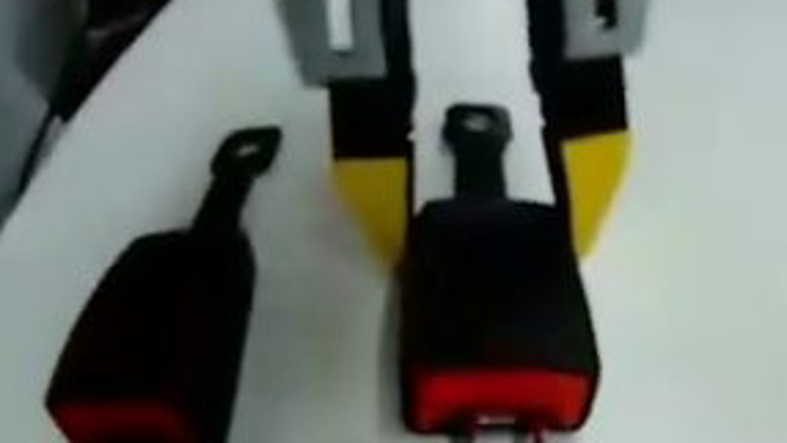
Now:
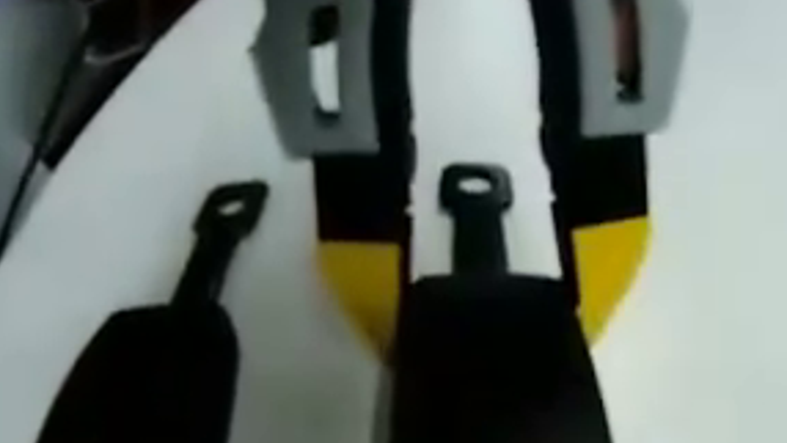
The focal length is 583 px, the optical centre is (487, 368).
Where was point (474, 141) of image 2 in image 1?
[474, 85]
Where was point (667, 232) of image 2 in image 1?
[649, 170]
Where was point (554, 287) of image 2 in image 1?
[547, 210]
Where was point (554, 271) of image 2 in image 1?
[547, 196]
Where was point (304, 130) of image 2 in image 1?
[320, 60]
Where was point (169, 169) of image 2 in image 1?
[184, 118]
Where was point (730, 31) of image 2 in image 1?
[724, 2]
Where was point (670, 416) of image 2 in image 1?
[658, 338]
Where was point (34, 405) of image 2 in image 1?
[53, 332]
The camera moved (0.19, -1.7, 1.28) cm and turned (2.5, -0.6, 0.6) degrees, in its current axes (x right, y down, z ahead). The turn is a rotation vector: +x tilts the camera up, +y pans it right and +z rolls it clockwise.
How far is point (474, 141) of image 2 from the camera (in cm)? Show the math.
In image 1: (474, 85)
Lens distortion: too large to triangulate
Estimated depth ≈ 24.8 cm
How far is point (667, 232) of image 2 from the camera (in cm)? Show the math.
In image 1: (649, 170)
Lens distortion: too large to triangulate
Estimated depth ≈ 22.0 cm
